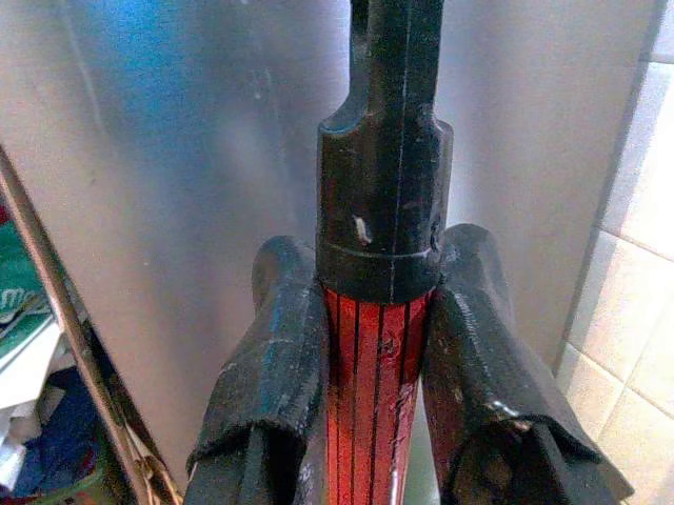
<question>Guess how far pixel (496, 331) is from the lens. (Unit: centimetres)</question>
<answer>That's 6.6 cm.</answer>
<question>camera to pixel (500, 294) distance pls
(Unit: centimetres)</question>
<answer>The depth is 8.0 cm.</answer>
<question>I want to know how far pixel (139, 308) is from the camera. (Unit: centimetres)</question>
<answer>31.2 cm.</answer>
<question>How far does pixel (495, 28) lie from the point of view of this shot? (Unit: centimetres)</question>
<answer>Estimated at 33.0 cm.</answer>
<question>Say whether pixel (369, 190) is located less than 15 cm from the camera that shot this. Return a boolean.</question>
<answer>True</answer>
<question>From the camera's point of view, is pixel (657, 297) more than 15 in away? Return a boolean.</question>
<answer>True</answer>
